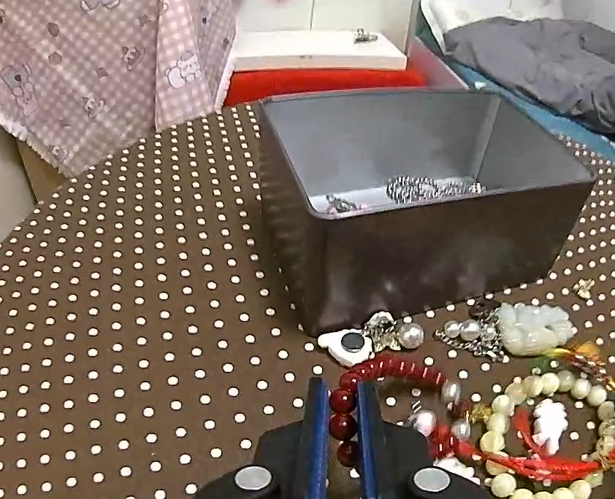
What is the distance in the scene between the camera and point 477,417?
0.164 metres

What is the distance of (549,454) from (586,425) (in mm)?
30

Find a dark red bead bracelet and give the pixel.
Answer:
(399, 368)

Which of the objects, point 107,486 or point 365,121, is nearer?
point 107,486

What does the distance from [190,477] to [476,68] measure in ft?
4.458

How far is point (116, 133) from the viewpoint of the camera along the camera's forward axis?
0.908m

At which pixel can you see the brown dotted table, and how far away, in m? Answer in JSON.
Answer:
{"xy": [85, 341], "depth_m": 0.185}

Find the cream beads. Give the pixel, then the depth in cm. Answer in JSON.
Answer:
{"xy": [501, 422], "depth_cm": 15.6}

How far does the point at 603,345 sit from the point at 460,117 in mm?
151

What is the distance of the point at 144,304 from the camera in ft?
0.663

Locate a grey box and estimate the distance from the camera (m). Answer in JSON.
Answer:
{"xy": [413, 239], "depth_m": 0.167}

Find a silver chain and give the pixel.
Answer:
(428, 188)

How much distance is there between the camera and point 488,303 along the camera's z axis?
8.12 inches

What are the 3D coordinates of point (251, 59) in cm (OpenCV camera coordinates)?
(-17.8, -58.6, 130.0)

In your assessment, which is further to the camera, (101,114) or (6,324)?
(101,114)

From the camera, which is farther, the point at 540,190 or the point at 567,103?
the point at 567,103

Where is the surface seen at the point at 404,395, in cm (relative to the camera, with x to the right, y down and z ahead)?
(3.9, 5.9, 17.4)

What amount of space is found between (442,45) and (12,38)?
1.236m

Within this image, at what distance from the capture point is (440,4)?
138.9cm

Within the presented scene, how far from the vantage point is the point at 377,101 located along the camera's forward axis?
226 millimetres

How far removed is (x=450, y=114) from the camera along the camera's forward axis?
244mm

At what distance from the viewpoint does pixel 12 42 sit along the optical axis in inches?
29.01
